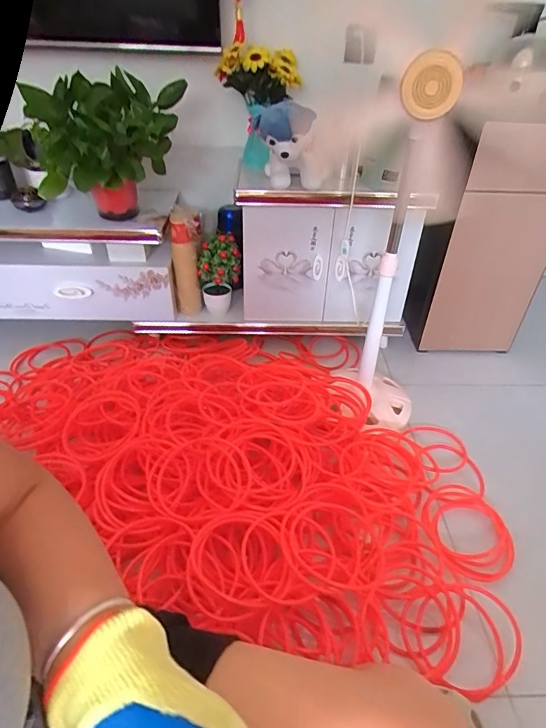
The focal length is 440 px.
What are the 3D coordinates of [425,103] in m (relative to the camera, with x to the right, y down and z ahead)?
(0.243, -0.415, 0.706)

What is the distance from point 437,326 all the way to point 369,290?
24.5 centimetres

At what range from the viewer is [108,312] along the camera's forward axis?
1.362 m

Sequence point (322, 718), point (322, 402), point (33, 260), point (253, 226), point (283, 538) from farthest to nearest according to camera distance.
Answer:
point (33, 260), point (253, 226), point (322, 402), point (283, 538), point (322, 718)

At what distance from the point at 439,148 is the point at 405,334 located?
2.176 feet

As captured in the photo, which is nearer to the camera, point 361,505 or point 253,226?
point 361,505

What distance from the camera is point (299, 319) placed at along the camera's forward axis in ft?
4.429

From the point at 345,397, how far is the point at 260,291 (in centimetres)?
41.2

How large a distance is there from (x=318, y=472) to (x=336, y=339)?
603mm

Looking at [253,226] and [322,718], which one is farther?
[253,226]

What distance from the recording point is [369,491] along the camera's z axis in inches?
36.94

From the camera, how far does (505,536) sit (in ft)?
3.064

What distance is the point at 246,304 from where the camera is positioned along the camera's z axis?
136.0 cm

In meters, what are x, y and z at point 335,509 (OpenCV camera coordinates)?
(0.123, 0.285, 0.867)

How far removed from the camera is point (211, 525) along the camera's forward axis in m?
0.788

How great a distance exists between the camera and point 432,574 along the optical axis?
82.4cm

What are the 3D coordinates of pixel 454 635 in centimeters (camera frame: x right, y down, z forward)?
(32.8, 49.0, 79.9)

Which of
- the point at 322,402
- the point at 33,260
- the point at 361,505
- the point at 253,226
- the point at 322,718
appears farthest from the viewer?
the point at 33,260

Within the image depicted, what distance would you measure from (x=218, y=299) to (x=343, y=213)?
47.1 centimetres

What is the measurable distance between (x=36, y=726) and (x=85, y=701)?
0.068 m

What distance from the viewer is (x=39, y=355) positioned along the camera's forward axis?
54.88 inches

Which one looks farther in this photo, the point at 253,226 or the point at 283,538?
the point at 253,226

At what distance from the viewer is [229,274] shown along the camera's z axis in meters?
1.296
